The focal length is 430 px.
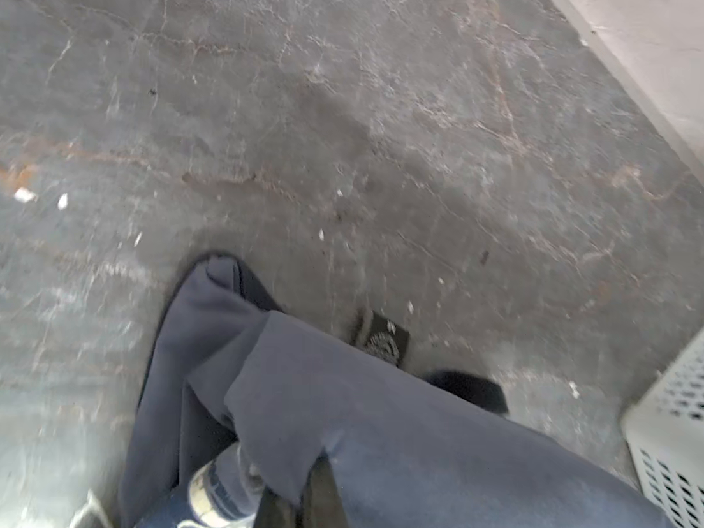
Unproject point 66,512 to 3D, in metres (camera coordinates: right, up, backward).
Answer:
(-0.126, -0.102, -0.176)

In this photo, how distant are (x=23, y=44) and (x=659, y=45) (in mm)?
415

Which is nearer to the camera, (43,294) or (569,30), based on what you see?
(43,294)

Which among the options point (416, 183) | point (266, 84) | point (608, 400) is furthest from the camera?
point (608, 400)

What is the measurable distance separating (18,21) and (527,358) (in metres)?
0.340

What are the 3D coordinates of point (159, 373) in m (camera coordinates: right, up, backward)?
(-0.085, -0.045, -0.180)

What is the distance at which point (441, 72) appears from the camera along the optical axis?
0.883ft

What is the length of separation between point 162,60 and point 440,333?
0.211 meters

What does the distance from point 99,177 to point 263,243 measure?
3.20 inches

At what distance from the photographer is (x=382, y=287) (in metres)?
0.254

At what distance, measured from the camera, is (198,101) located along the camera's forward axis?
0.197 metres

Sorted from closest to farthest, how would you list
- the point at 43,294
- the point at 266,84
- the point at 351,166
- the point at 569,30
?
the point at 43,294, the point at 266,84, the point at 351,166, the point at 569,30

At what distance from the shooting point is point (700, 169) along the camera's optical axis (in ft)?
1.361

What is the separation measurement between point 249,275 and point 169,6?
124mm

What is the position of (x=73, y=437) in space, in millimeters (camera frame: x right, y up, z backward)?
(-124, -72, -176)

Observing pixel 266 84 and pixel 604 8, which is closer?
pixel 266 84

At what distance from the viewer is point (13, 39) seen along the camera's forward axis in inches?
6.26

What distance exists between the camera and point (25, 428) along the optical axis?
0.167m

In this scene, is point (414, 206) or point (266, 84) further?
point (414, 206)

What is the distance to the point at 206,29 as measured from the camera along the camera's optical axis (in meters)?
0.198

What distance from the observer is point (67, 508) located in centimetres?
17.6

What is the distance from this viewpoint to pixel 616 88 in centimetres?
35.4

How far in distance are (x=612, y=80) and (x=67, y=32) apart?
369 millimetres
